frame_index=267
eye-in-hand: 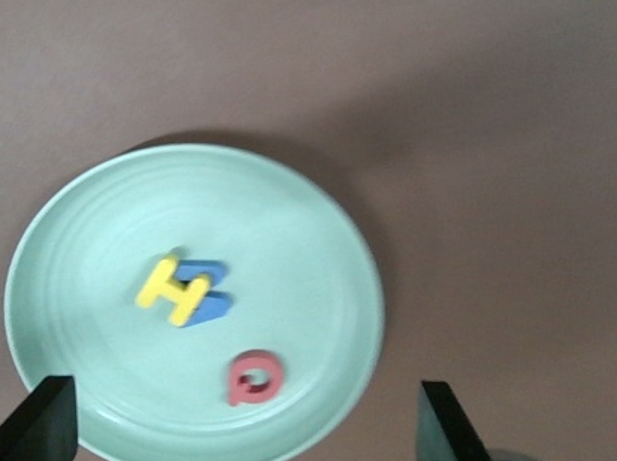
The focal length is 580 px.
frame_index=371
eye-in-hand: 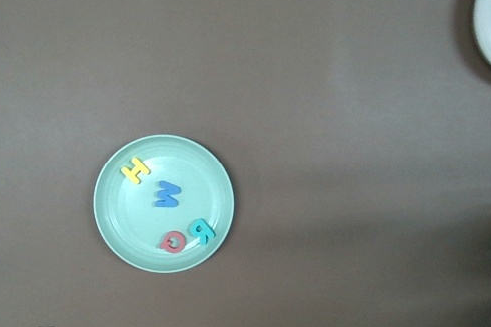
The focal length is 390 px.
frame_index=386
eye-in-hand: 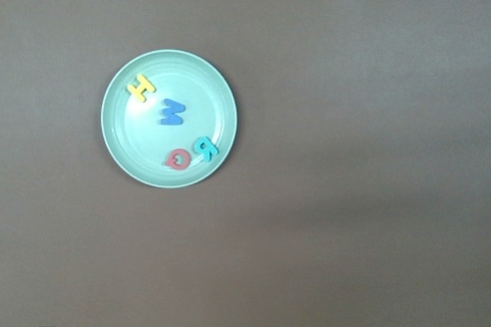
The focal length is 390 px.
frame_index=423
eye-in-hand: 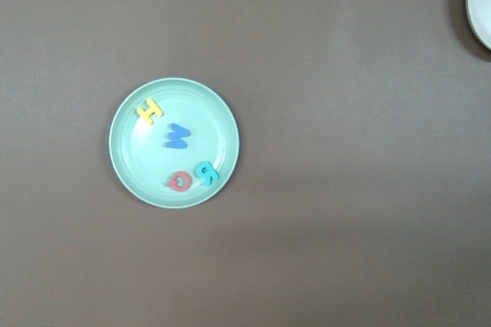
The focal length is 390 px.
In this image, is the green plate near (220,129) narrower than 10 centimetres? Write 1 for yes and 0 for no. 0
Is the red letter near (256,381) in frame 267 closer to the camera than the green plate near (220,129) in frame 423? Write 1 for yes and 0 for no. 1
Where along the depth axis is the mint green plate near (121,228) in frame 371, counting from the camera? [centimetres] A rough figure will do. About 57 centimetres.
